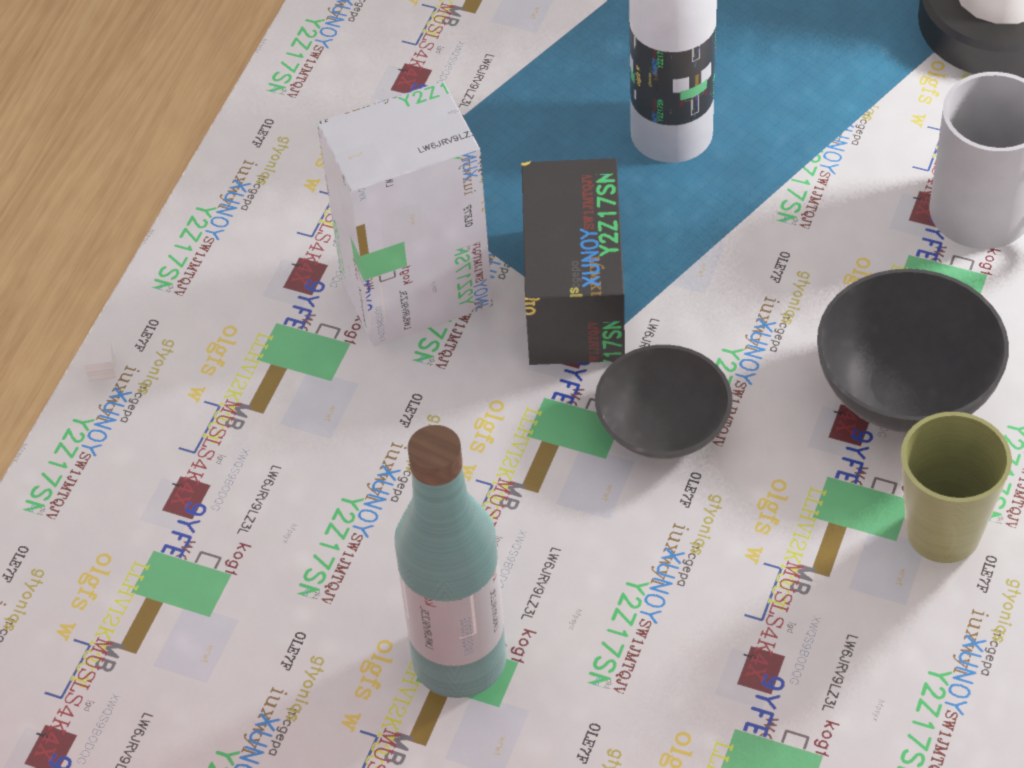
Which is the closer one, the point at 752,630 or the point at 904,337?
the point at 752,630

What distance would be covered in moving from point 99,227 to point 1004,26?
131.1 cm

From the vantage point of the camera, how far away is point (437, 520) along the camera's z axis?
1455 millimetres

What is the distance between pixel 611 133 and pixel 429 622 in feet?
1.605

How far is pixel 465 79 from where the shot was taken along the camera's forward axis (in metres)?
1.905

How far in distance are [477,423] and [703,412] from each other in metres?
0.152

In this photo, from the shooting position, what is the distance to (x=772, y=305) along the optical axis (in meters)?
1.765

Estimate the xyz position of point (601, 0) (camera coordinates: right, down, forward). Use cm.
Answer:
(6.9, -29.4, 194.8)

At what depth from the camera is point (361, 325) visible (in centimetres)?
177.0

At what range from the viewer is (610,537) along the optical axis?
165.7cm

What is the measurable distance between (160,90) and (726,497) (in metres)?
1.500

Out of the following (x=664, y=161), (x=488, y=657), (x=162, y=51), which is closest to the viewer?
(x=488, y=657)

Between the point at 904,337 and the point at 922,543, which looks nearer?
the point at 922,543

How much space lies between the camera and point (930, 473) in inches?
64.35

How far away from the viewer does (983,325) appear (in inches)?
67.04

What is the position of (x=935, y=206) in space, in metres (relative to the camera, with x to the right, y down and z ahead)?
(0.298, -0.125, 1.789)

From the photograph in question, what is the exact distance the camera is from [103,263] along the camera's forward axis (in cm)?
284.6
